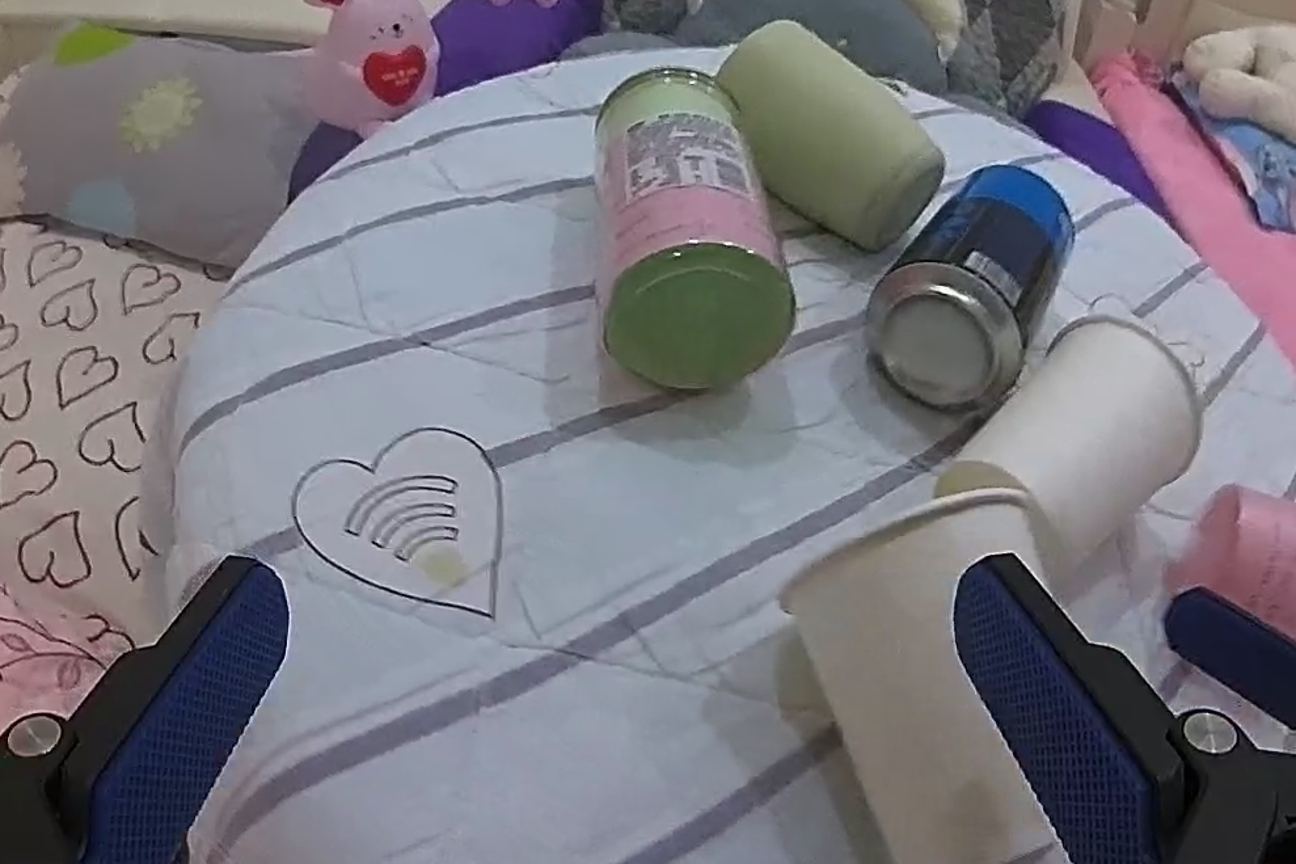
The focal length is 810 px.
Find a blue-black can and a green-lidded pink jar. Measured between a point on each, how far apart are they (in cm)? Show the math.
Blue-black can: pixel (957, 311), depth: about 27.2 cm
Green-lidded pink jar: pixel (695, 293), depth: about 25.8 cm
Offset across the image: about 9.7 cm
Depth offset = 27.2 - 25.8 = 1.4 cm
Total distance = sqrt(offset across the image^2 + depth offset^2) = sqrt(9.7^2 + 1.4^2) = 9.8 cm
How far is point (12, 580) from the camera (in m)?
0.577
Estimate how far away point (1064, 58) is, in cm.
98.2
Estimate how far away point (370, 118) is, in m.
0.632
